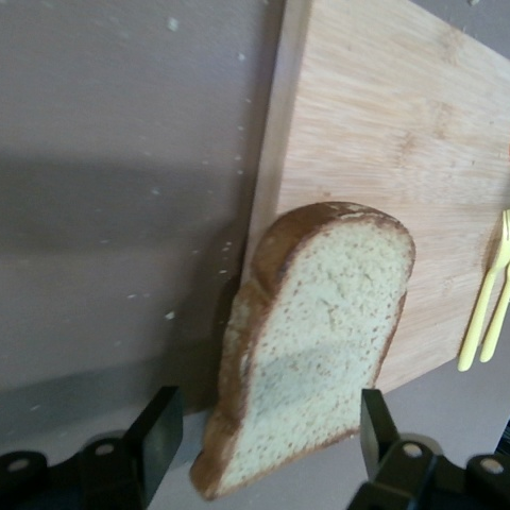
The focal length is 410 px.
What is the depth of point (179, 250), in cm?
16.8
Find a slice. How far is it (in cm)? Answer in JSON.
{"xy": [318, 308], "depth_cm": 18.8}
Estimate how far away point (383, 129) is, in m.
0.199
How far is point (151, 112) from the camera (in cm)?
14.1
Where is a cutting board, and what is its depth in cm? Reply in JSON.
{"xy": [394, 111], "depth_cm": 20.0}
